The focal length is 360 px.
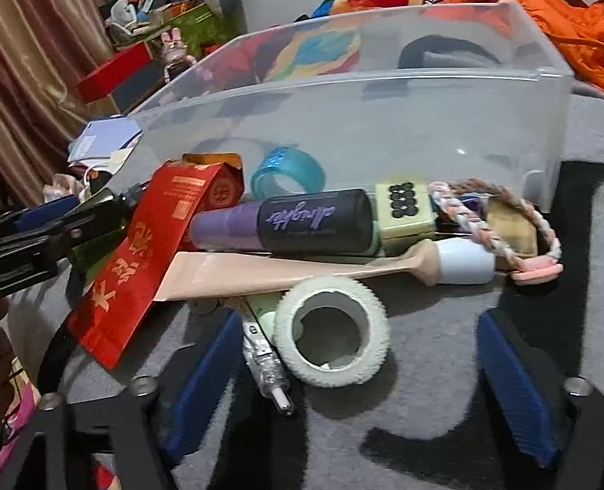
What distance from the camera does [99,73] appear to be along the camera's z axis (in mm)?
981

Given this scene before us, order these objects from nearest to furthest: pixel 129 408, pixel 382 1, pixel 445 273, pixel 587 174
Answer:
pixel 129 408 < pixel 445 273 < pixel 587 174 < pixel 382 1

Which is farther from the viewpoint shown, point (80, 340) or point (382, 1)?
point (382, 1)

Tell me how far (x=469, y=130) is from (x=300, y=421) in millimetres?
141

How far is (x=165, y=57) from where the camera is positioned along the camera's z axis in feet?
3.618

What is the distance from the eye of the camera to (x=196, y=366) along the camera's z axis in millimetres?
86

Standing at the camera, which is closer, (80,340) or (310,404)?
(310,404)

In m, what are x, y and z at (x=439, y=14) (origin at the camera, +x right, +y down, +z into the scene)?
(0.102, -0.181, 0.223)

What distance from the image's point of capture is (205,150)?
0.214m

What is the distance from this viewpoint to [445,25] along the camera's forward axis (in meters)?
0.228

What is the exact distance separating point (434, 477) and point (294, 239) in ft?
0.342

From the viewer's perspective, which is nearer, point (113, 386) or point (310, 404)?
point (310, 404)

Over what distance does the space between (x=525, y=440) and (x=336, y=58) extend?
30.9 centimetres

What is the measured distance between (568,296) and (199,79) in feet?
0.972

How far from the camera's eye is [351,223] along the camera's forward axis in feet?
0.437

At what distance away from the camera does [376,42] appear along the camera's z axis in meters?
0.261

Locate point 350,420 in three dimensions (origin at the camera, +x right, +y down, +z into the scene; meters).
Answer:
(0.016, 0.064, 0.118)

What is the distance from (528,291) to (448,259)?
4.1cm

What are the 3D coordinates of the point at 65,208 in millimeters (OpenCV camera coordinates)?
(-190, -25, 239)

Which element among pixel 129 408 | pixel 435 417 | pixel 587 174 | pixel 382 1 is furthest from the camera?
pixel 382 1

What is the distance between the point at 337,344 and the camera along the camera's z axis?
0.464 feet

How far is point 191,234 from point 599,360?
7.62 inches

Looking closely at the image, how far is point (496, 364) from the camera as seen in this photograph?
0.089 meters
